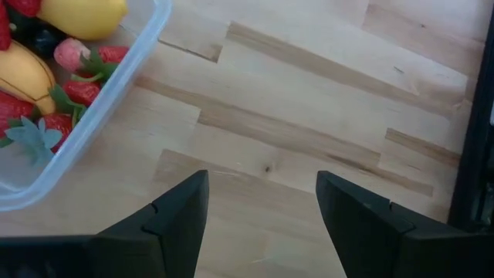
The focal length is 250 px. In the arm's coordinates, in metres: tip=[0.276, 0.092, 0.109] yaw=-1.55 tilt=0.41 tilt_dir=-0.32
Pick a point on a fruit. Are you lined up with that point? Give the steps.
Fruit: pixel (88, 18)
Where the gripper would land: (239, 163)
Offset right in the image: about -0.114 m
Offset up in the image: about 0.107 m
Image right, in the arm's axes = (cos(yaw), sin(yaw)) = (cos(-1.55), sin(-1.55)) = (0.021, -1.000)
Image up, in the arm's axes = (-sin(yaw), cos(yaw)) = (1.000, 0.021)
Move = offset right * image right + offset up * image up = -0.114 * (0.021, -1.000) + 0.107 * (1.000, 0.021) = (0.105, 0.116) m
Goal = tip + move = (0.276, 0.092) + (0.105, 0.116) = (0.381, 0.208) m
Length of the move = sqrt(0.105^2 + 0.116^2) = 0.156 m
Lined up (within 0.02 m)? 0.156 >= 0.02, so no
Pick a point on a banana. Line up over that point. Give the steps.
Banana: pixel (26, 74)
Where the gripper would land: (239, 163)
Offset right in the image: about -0.153 m
Offset up in the image: about 0.065 m
Image right, in the arm's axes = (cos(yaw), sin(yaw)) = (cos(-1.55), sin(-1.55)) = (0.021, -1.000)
Image up, in the arm's axes = (-sin(yaw), cos(yaw)) = (1.000, 0.021)
Move = offset right * image right + offset up * image up = -0.153 * (0.021, -1.000) + 0.065 * (1.000, 0.021) = (0.062, 0.154) m
Goal = tip + move = (0.276, 0.092) + (0.062, 0.154) = (0.338, 0.246) m
Length of the move = sqrt(0.062^2 + 0.154^2) = 0.166 m
Lined up already (within 0.02 m)? 0.166 >= 0.02, so no
